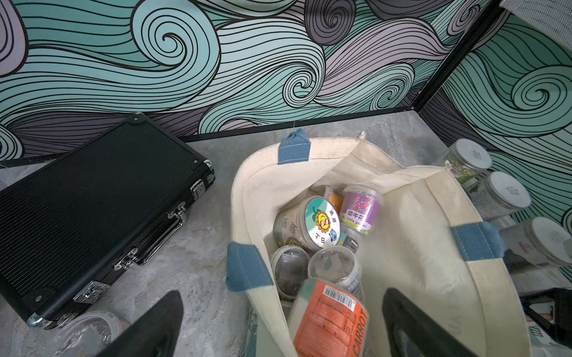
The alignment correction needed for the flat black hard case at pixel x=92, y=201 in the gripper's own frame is 293 millimetres to the left and 76 millimetres down.
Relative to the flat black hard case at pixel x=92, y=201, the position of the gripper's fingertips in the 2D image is lower.
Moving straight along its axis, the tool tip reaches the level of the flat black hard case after 200 millimetres.
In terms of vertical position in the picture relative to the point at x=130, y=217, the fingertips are further down.
